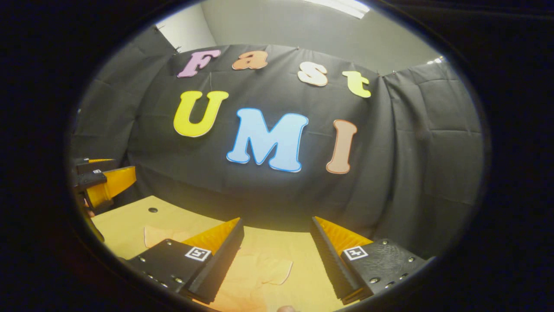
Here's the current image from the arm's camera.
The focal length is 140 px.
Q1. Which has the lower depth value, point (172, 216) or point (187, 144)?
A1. That would be point (172, 216).

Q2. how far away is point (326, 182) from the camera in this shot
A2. I'd say 647 millimeters.

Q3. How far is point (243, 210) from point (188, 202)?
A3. Looks like 305 millimeters.

